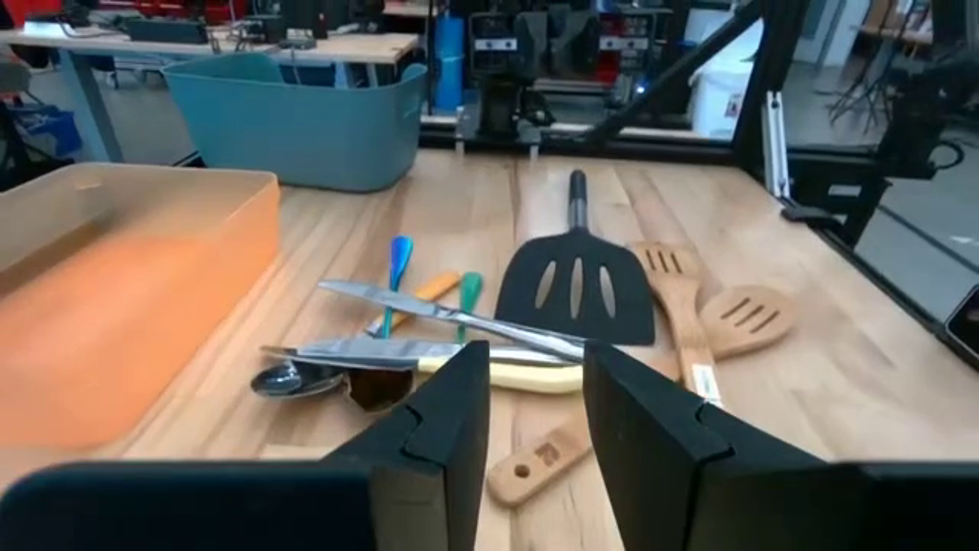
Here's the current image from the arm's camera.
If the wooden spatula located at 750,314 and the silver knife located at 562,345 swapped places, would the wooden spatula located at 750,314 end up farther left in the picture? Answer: Yes.
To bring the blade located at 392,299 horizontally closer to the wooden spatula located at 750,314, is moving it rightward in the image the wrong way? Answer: No.
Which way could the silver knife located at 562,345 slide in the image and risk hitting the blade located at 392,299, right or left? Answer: Left.
